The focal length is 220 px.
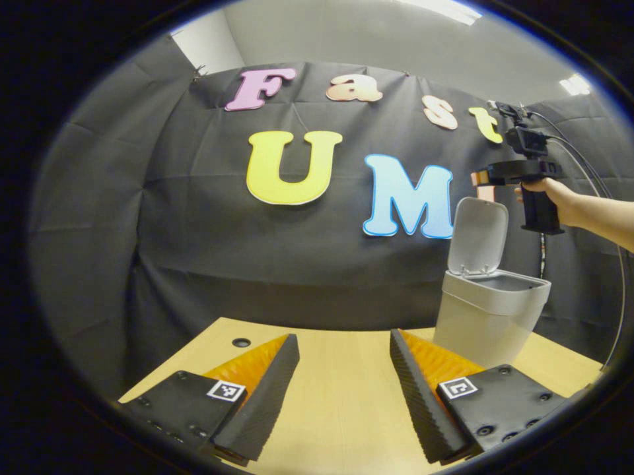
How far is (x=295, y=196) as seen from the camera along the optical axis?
719mm

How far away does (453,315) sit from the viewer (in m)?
0.372

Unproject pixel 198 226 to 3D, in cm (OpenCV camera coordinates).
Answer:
(-44.7, -4.9, 70.6)

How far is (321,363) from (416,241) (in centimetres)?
57.1

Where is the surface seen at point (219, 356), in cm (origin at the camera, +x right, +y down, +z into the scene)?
(-28.3, 37.0, 45.6)

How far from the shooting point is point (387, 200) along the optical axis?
71.3cm

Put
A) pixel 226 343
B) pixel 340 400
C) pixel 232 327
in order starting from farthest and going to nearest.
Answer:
pixel 232 327, pixel 226 343, pixel 340 400

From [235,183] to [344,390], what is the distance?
0.797 meters

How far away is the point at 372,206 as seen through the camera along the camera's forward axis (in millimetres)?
720

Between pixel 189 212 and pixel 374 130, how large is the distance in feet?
2.680

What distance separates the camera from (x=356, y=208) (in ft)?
2.370

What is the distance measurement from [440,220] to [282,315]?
2.409 ft

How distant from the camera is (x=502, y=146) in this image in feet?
2.579

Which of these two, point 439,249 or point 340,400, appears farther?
point 439,249

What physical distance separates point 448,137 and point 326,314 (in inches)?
40.89

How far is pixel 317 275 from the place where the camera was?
71.2 cm

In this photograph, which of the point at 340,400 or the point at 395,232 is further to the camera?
the point at 395,232

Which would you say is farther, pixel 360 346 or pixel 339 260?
pixel 339 260

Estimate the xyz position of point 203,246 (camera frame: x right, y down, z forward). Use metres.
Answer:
(-0.427, 0.034, 0.707)

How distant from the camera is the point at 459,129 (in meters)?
0.759

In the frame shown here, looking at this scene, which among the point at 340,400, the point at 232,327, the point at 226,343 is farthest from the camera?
the point at 232,327

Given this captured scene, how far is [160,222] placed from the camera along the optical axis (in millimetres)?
698

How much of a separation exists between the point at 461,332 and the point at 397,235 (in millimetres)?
458
